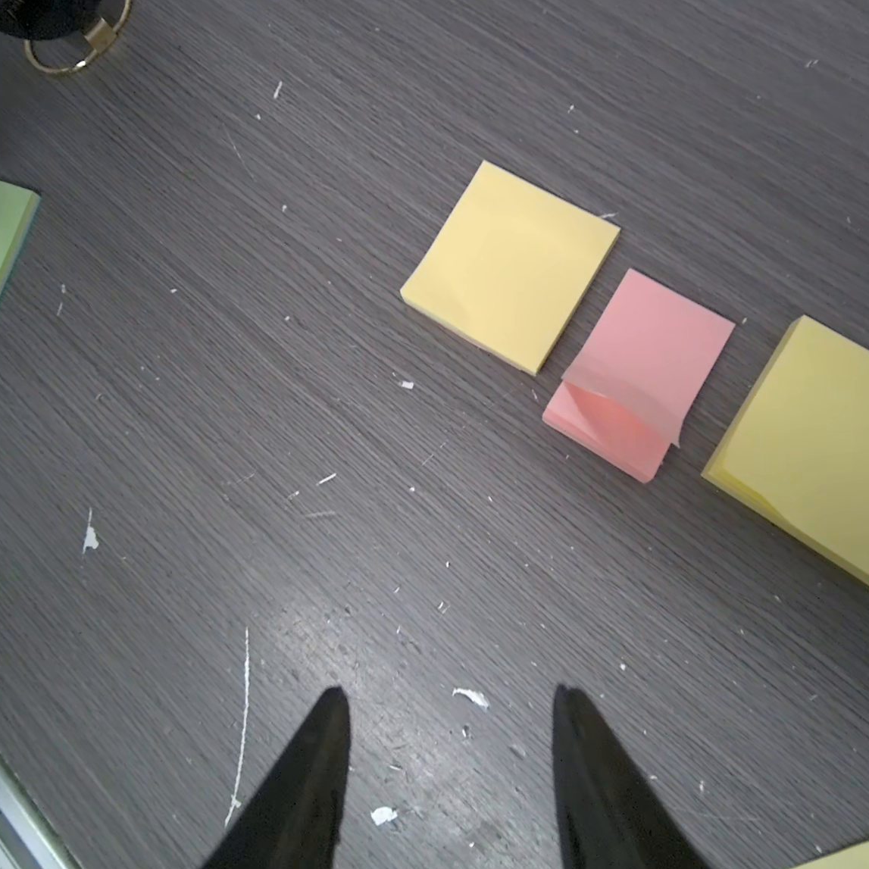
For someone facing the lens head-on, which arm, left or right, could reach the pink page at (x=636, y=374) without crossing their body?
A) left
B) right
-> A
To centre the pink page in a zoomed-in view, which direction should the image itself be dragged, left or right?
A) right
B) left
-> B
